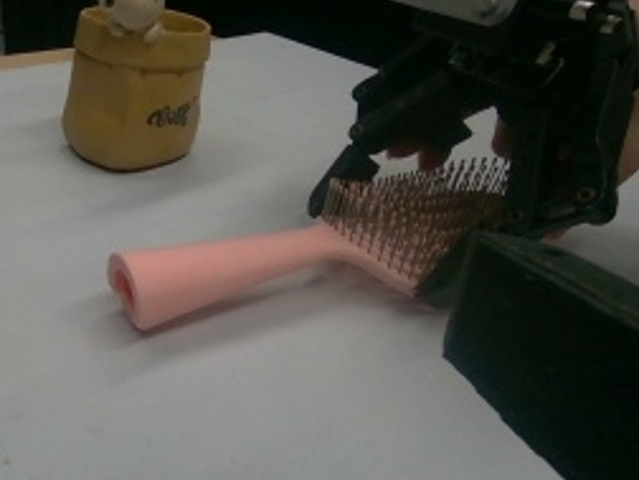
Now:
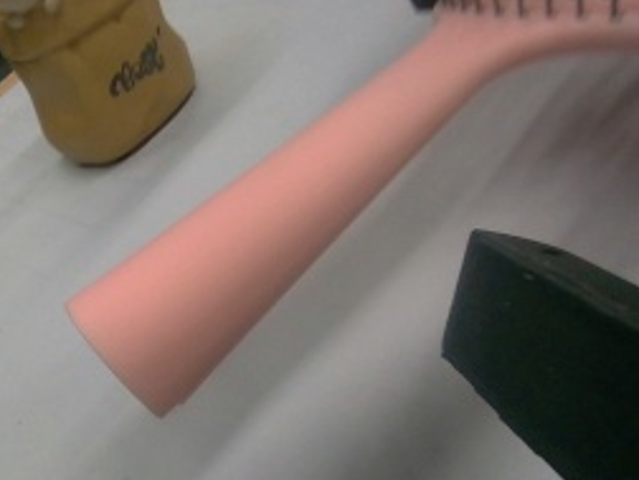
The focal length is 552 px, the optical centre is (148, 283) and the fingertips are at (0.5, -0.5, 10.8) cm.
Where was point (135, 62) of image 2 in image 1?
[173, 110]
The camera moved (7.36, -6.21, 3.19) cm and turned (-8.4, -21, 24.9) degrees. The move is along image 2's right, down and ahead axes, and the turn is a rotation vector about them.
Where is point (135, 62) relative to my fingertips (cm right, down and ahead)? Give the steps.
In image 1: (173, 110)
Lens distortion: small
Corrected for the turn = (173, 110) rotated by (8.4, 21, -24.9) degrees = (282, -37)
Parallax in x = 282 - 135 = 147 px
Pixels from centre = 282 - 148 = 134 px
Depth = (focal length × move right - pixels from centre × move ahead) / parallax = (552 × 7.36 - 134 × 3.19) / 147 = (4062.72 - 427.46) / 147 = 3635.26 / 147 = 24.7 cm
Right of the camera = (x - centre x) × depth / focal length = (135 - 148) × 24.7 / 552 = -0.6 cm
Down from the camera = (y - centre y) × depth / focal length = (62 - 283) × 24.7 / 552 = -9.9 cm
From the fingertips = (right, down, depth) - fingertips = (-0.6, -9.9, 24.7) - (0.5, -0.5, 10.8) = (-1.1, -9.4, 13.9) cm
Is that point where the fingertips would close? no
